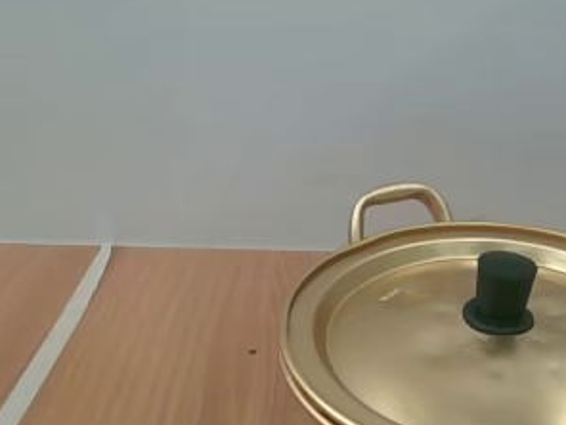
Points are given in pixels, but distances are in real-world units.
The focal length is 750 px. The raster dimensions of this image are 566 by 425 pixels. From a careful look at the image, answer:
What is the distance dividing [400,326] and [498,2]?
0.227 metres

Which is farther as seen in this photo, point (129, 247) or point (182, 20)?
point (129, 247)

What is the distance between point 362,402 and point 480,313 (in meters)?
0.062

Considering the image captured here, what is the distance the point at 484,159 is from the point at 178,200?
19.5 centimetres

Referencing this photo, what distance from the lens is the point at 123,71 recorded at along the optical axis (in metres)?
0.461

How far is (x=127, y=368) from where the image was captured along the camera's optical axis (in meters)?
0.386

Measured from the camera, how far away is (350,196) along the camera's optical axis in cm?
48.0

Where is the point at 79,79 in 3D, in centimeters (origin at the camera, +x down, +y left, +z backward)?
(-7.6, 11.5, -46.5)

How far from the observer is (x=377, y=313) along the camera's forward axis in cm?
29.4

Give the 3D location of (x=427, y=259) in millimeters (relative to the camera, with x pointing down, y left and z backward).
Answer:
(21, -67, -339)

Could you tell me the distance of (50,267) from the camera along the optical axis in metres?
0.486

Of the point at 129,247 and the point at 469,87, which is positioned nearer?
the point at 469,87

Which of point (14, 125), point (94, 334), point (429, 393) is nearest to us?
point (429, 393)

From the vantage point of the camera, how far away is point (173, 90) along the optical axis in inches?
18.22

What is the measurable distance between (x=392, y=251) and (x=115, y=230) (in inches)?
9.13

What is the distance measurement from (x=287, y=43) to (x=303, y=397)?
249 millimetres

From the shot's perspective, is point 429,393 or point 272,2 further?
point 272,2

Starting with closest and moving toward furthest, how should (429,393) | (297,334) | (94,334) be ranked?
(429,393), (297,334), (94,334)

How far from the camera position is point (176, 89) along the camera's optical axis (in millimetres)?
462

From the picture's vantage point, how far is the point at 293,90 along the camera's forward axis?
0.455 metres

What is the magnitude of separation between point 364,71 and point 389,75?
0.048 feet

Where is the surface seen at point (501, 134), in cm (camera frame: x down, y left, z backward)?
(-4.8, -13.5, -45.2)

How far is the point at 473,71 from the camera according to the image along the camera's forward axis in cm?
43.8
